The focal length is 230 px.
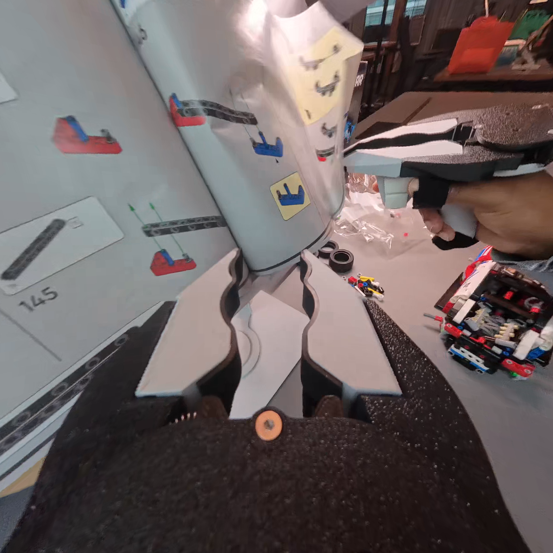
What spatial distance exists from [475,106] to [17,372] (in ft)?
5.172

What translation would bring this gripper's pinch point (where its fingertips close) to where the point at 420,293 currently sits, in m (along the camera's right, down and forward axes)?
(0.231, 0.042, 0.221)

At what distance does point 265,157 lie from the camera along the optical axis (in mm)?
166

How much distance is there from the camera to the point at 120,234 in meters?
0.126

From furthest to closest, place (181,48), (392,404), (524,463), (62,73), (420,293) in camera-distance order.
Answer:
1. (420,293)
2. (524,463)
3. (181,48)
4. (62,73)
5. (392,404)

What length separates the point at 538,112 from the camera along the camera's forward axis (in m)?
0.174

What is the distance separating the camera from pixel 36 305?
0.357 ft

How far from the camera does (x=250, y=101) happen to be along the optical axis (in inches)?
6.22

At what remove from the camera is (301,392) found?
0.285 meters

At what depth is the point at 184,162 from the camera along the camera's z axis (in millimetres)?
144

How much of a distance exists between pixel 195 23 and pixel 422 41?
5.824 meters

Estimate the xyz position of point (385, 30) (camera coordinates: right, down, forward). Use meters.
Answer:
(1.759, -3.951, 3.734)

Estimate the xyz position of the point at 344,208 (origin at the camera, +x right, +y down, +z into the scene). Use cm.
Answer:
(14.7, -14.6, 50.1)

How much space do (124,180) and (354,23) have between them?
5.958 metres

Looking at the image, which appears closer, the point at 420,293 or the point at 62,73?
the point at 62,73

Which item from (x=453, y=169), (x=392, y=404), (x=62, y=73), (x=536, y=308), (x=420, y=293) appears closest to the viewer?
(x=392, y=404)

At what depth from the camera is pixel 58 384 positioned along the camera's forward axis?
117mm

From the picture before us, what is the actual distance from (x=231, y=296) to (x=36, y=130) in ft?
0.374

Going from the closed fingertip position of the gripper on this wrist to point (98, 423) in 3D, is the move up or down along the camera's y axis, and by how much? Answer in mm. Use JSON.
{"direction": "down", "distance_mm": 49}

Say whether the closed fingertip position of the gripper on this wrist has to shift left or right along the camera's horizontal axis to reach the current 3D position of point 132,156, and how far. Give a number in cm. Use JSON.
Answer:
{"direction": "left", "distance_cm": 7.8}

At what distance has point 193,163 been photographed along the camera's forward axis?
5.89 inches

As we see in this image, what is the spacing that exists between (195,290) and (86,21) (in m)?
0.139

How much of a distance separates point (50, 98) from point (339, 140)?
198 millimetres

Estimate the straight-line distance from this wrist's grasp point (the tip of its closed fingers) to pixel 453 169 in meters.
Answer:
0.146

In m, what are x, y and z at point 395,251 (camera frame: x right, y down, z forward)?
(0.229, -0.049, 0.447)

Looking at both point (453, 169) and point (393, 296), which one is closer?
point (453, 169)

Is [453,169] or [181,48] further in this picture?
[453,169]
